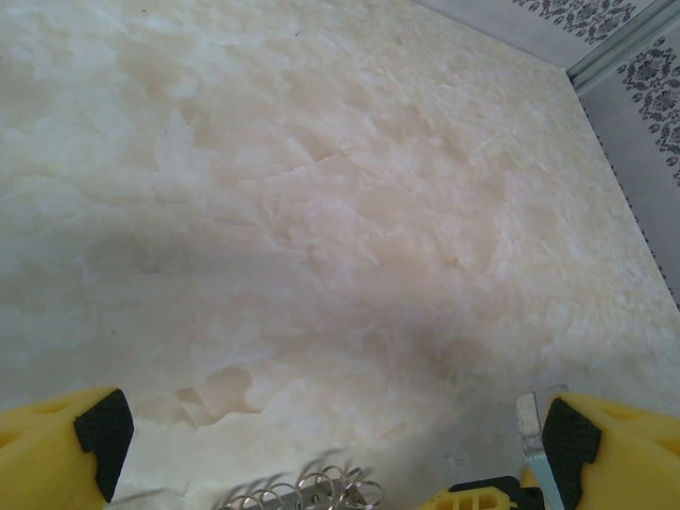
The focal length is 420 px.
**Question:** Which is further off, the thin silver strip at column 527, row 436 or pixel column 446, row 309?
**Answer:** Pixel column 446, row 309

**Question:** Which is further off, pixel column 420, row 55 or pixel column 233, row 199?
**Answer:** Pixel column 420, row 55

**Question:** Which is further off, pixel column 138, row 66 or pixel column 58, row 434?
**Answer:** Pixel column 138, row 66

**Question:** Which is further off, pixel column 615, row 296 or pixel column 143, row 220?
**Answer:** Pixel column 615, row 296

